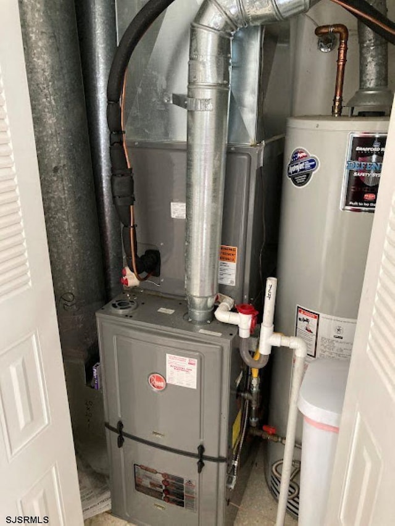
From the viewpoint of this photo, the water heater label @ (363, 171) is 1.9m away.
distance from the point at (249, 147) to the copper pipe @ (340, 62) is roughly 0.4m
Seen from the camera, the copper pipe @ (340, 62) lies at a depth of 2.1m.
From the lens, the point at (80, 338) is about 2.4m away.
The camera is separated from the point at (249, 147) by 2.0m.
Seen from the camera, the point at (392, 366) lies at a depth of 1.5m.
The point at (51, 77) appears at a camera distance of 2.1m.
